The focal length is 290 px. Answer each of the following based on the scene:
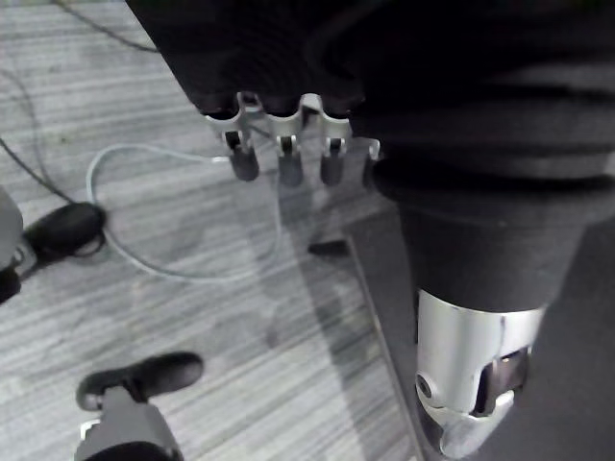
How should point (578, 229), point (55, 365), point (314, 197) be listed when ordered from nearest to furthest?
point (578, 229)
point (55, 365)
point (314, 197)

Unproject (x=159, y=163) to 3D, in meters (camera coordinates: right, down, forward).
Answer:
(-0.324, -0.158, 0.606)

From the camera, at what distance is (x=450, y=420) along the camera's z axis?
0.100m

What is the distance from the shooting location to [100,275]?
21.66 inches

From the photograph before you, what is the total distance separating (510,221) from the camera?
0.211 ft

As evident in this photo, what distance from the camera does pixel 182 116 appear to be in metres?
0.630

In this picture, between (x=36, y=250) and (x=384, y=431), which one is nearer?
(x=36, y=250)

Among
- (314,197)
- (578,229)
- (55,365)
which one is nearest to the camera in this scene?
(578,229)

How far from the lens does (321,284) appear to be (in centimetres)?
72.9

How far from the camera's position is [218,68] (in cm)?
8.6

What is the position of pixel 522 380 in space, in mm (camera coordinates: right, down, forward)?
(67, 46, 95)

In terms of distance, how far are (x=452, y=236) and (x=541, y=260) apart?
2.1cm

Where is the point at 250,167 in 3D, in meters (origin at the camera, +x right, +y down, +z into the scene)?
(-0.038, -0.042, 0.169)

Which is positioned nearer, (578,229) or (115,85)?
(578,229)

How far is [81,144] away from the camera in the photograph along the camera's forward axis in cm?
56.2

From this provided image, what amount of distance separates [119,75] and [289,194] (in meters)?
0.421

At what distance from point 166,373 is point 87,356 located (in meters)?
0.139

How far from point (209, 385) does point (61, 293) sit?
0.325 m

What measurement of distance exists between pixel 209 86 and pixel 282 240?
0.604 metres

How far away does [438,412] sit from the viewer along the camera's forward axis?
0.102m

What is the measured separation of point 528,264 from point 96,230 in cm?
67.8

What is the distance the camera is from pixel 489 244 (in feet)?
0.230
